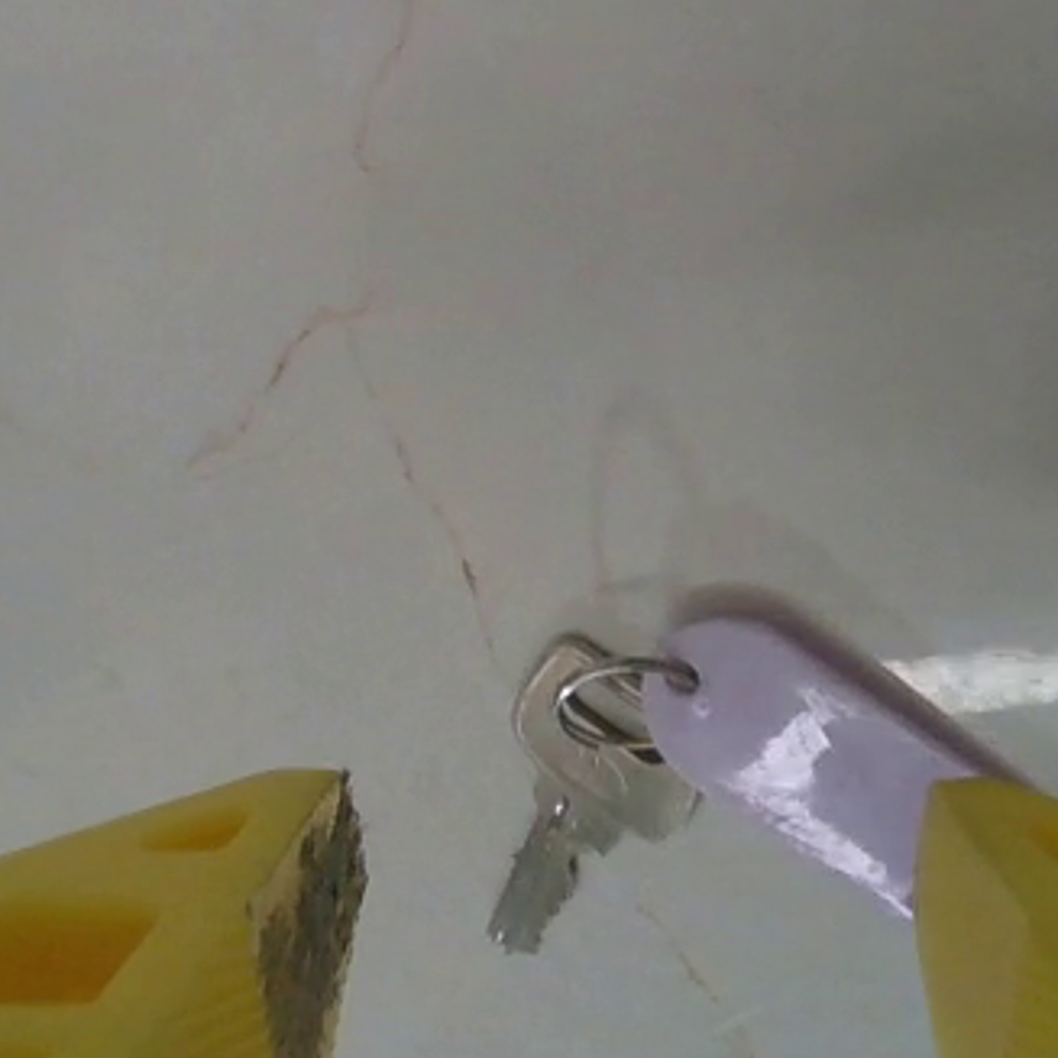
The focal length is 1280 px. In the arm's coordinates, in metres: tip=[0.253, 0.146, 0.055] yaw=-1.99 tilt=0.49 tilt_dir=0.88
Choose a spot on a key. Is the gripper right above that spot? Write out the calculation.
Key: at (596, 794)
Going straight down, the gripper lands at: (831, 584)
Gap right in the picture ≈ -0.027 m
Gap up in the picture ≈ -0.035 m
Picture right, in the arm's axes = (cos(yaw), sin(yaw)) = (cos(-1.99), sin(-1.99)) = (-0.407, -0.913)
Picture up, in the arm's axes = (-sin(yaw), cos(yaw)) = (0.913, -0.407)
Move = gap right × picture right + gap up × picture up = -0.027 × (-0.407, -0.913) + (-0.035) × (0.913, -0.407) = (-0.021, 0.039) m
Goal = tip + move = (0.253, 0.146) + (-0.021, 0.039) = (0.232, 0.185) m
Distance to move = √((-0.021)² + 0.039²) = 0.044 m
Lined up (within 0.02 m)? 0.044 ≥ 0.02, so no
